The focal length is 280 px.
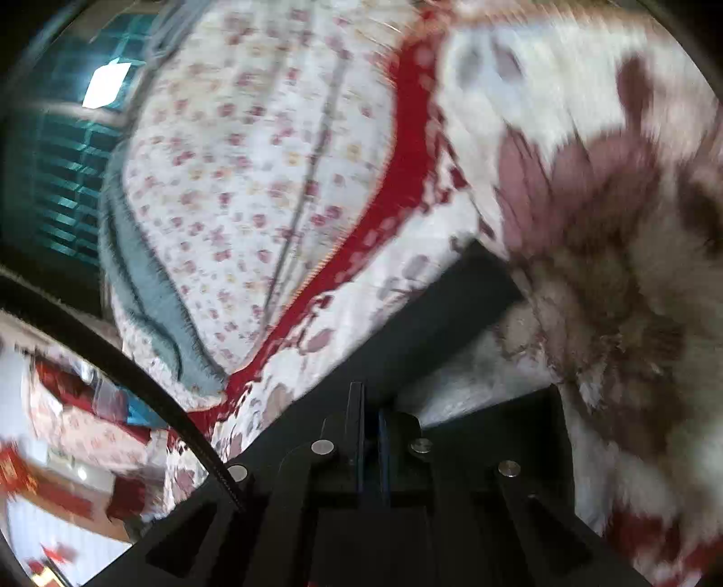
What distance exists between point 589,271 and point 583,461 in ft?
0.267

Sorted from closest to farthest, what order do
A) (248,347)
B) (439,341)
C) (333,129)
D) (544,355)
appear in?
(544,355)
(439,341)
(333,129)
(248,347)

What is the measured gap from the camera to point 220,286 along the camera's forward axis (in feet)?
1.703

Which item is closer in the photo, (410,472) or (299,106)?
(410,472)

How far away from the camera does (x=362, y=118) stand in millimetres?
303

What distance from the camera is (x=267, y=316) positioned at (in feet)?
1.709

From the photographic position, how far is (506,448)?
107 millimetres

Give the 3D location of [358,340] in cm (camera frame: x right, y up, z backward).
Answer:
(-0.5, -1.7, -24.0)

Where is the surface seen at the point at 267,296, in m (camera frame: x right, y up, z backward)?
(-0.177, 0.043, -0.489)

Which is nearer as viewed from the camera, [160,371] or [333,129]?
[333,129]

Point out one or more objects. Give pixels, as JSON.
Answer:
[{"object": "fleece blanket", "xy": [610, 203]}, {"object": "black cable", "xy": [113, 352]}]

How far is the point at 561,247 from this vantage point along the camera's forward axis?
104 millimetres

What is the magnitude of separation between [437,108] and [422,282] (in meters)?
0.152

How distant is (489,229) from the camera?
0.181 meters

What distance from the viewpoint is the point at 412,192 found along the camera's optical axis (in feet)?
0.947

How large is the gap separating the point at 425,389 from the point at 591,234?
12.5cm

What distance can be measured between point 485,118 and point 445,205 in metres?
0.110

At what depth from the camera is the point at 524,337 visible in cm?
13.1
